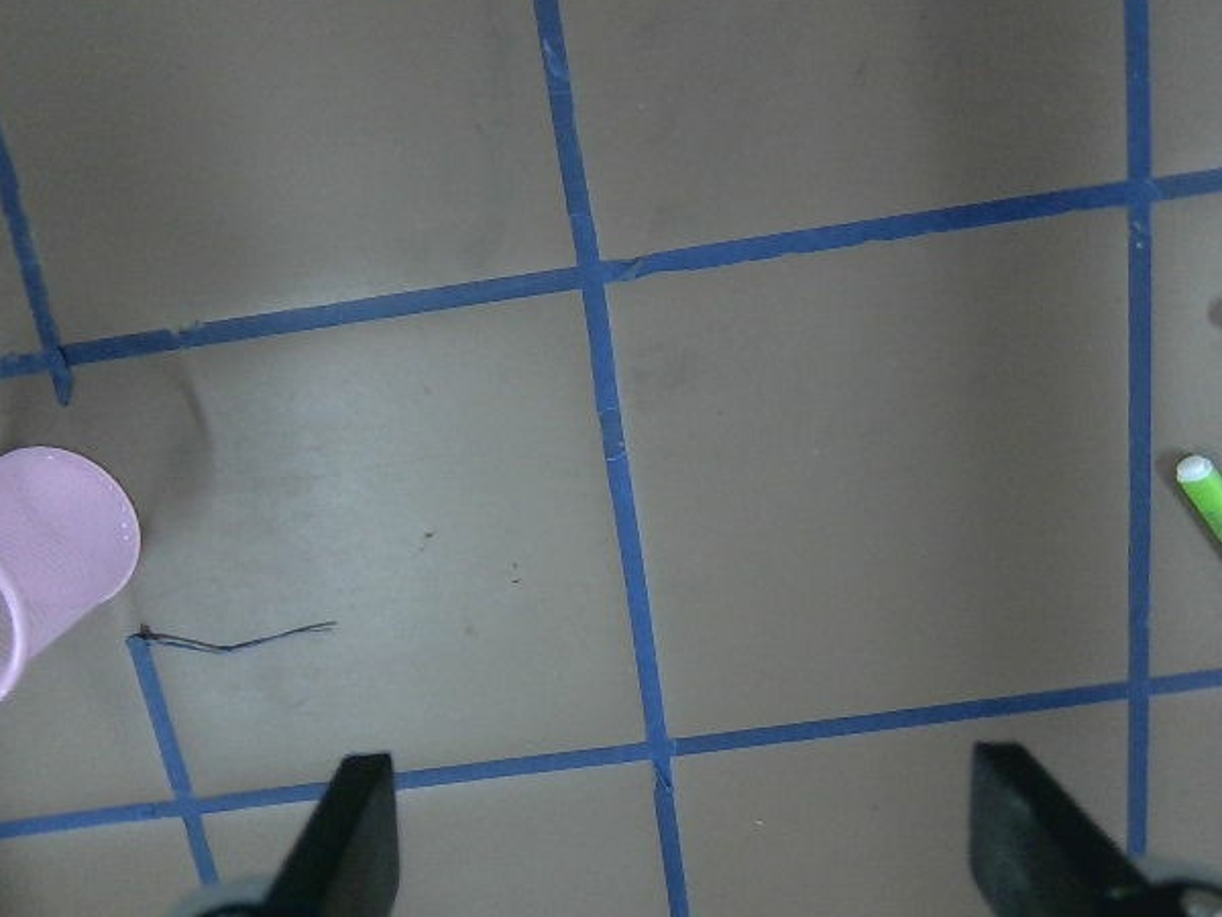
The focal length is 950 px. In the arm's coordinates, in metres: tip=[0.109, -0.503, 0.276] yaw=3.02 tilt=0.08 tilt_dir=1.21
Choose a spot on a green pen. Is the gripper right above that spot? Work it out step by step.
Green pen: at (1202, 483)
Where the gripper would land: (645, 438)
Error right in the picture ≈ 0.250 m
Error up in the picture ≈ -0.023 m
Picture right, in the arm's axes = (cos(yaw), sin(yaw)) = (cos(3.02), sin(3.02)) = (-0.993, 0.121)
Picture up, in the arm's axes = (-sin(yaw), cos(yaw)) = (-0.121, -0.993)
Move = error right × picture right + error up × picture up = 0.250 × (-0.993, 0.121) + (-0.023) × (-0.121, -0.993) = (-0.245, 0.053) m
Target = tip + move = (0.109, -0.503) + (-0.245, 0.053) = (-0.136, -0.450) m
Distance to move = √((-0.245)² + 0.053²) = 0.251 m
Lined up (within 0.02 m)? 0.251 ≥ 0.02, so no
